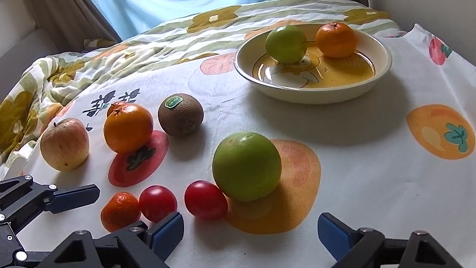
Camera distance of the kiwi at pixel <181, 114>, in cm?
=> It's 24.9 centimetres away.
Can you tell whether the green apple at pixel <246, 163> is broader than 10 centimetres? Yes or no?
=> no
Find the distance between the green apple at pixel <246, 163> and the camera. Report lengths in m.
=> Close to 0.179 metres.
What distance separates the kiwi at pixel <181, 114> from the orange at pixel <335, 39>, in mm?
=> ~218 millimetres
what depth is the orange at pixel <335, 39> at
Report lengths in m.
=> 0.288 metres, roughly.
